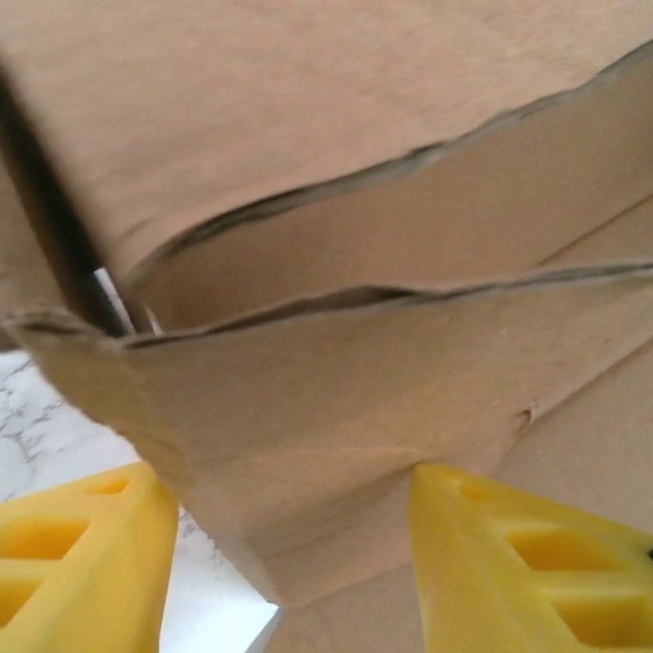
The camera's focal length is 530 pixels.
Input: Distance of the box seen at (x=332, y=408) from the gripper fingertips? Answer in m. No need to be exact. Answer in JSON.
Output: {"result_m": 0.04}
